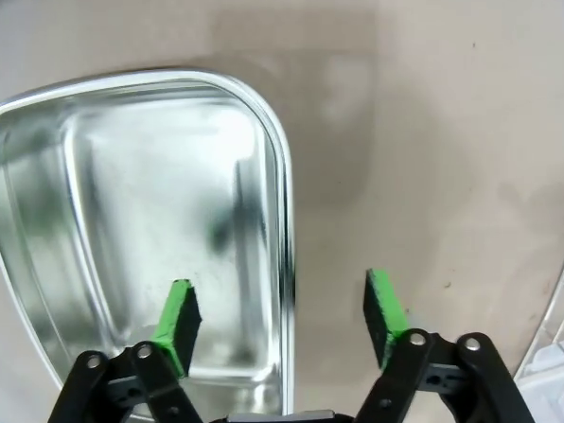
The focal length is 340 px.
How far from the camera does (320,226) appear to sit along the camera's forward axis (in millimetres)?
160

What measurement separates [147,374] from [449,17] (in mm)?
179

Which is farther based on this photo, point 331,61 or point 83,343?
point 83,343

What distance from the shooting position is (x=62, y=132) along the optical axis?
0.14m

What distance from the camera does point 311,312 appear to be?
17.6cm

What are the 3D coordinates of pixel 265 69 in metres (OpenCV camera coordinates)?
(-0.007, -0.061, 0.139)

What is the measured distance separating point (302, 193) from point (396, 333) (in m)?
0.08

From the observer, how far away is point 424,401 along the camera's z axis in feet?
0.63

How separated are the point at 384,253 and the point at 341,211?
31 mm

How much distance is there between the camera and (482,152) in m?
0.14

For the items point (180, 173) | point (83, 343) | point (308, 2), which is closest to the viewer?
point (308, 2)

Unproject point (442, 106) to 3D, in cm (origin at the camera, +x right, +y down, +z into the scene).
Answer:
(7.2, -4.7, 13.8)

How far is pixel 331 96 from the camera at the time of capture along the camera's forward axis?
0.14m

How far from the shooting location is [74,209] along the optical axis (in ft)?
0.52

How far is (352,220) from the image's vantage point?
0.519ft

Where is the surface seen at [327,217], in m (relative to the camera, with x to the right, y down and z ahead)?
(0.021, 0.003, 0.158)

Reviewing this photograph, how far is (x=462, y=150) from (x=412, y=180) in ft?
0.09

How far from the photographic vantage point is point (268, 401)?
19.2 centimetres

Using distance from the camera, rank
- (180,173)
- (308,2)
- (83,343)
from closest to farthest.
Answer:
(308,2) → (180,173) → (83,343)

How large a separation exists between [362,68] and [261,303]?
4.88 inches

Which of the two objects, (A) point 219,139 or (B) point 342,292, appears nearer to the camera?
(A) point 219,139

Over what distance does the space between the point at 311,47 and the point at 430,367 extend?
128mm

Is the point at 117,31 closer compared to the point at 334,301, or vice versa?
the point at 117,31
